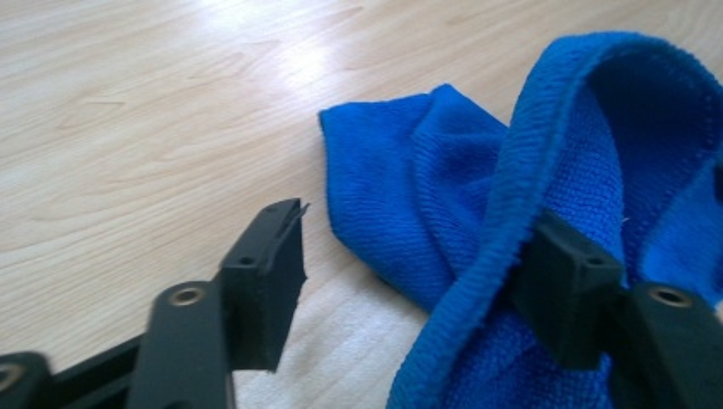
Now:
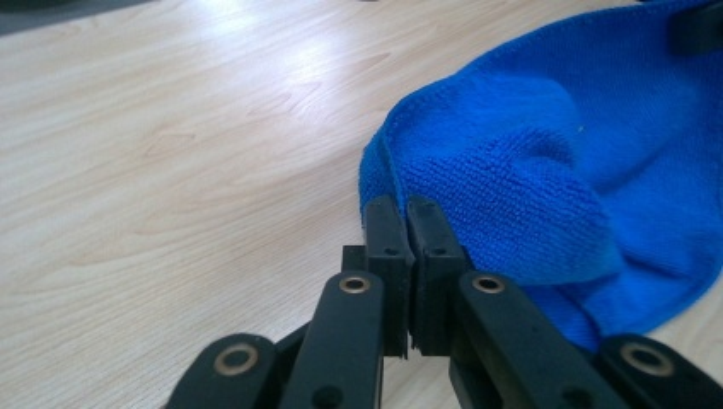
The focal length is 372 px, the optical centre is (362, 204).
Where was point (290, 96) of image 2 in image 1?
[242, 56]
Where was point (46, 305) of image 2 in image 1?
out of view
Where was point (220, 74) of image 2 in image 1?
[162, 33]
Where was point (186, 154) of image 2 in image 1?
[110, 124]
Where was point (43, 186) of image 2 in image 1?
out of view
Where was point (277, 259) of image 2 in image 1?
[206, 248]
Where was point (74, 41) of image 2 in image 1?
out of view
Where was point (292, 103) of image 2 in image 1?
[244, 64]
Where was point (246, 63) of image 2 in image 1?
[194, 21]
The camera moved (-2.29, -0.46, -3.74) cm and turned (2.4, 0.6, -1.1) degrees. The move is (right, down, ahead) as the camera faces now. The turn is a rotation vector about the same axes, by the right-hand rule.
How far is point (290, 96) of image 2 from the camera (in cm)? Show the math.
In image 1: (242, 56)
Lens distortion: small
With the camera's turn undone = (242, 56) rotated by (-2.4, -0.6, 1.1) degrees = (242, 71)
Parallax in x = 242 - 290 = -48 px
Pixels from centre = 242 - 362 = -120 px
Depth = (focal length * move right - pixels from centre * move ahead) / parallax = (372 * (-2.29) - (-120) * (-3.74)) / (-48) = (-851.88 - 448.8) / (-48) = -1300.68 / (-48) = 27.1 cm
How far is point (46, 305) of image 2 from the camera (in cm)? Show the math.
In image 1: out of view, so can't triangulate
Estimated depth ~ 16.5 cm
